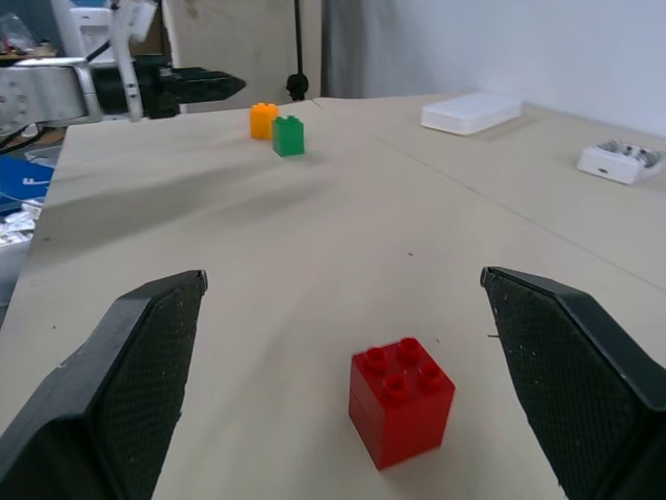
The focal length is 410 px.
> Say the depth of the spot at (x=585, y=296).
7.5 cm or so.
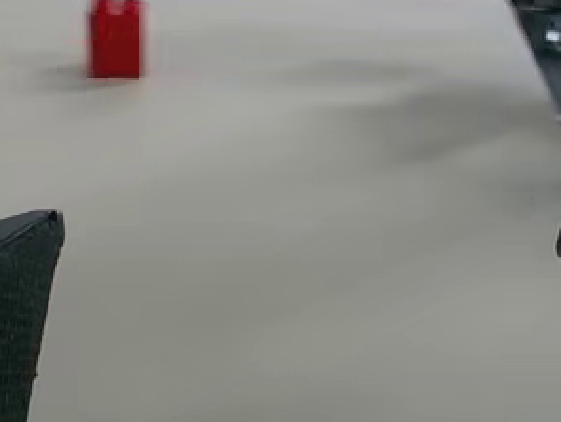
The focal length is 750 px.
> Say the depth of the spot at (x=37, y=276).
9.2 cm or so.
